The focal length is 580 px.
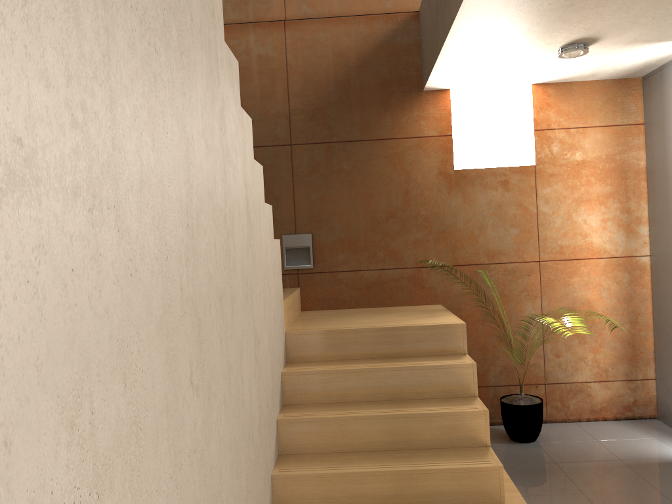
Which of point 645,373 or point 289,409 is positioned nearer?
point 289,409

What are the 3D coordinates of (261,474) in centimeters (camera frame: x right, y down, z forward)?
(-31, 92, 241)

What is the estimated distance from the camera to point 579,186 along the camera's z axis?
431 cm

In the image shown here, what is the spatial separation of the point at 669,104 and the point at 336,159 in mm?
2309

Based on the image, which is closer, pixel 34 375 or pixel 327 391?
pixel 34 375

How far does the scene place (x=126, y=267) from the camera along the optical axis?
1.11 metres

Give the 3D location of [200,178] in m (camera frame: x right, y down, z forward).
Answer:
(-0.39, -0.21, 1.69)

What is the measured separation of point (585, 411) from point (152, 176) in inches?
159

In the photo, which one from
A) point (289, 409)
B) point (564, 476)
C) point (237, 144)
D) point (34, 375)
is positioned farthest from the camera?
point (564, 476)

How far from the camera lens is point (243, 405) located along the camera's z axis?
2.12m

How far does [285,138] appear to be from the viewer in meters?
4.38

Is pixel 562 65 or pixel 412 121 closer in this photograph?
pixel 562 65

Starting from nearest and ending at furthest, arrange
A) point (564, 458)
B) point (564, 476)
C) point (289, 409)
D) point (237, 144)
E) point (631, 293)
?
1. point (237, 144)
2. point (289, 409)
3. point (564, 476)
4. point (564, 458)
5. point (631, 293)

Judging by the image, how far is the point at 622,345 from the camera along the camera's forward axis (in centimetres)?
431

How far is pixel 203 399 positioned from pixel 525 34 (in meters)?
2.69

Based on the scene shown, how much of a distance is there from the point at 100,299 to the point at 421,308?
3341 millimetres

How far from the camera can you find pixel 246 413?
217 centimetres

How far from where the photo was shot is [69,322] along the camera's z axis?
0.88 meters

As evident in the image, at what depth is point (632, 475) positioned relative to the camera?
11.0ft

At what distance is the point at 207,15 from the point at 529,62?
2.55 meters

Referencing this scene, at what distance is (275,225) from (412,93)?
142 cm

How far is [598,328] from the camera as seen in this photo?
4318mm

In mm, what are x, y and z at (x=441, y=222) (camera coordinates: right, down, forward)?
(791, -218, 4345)
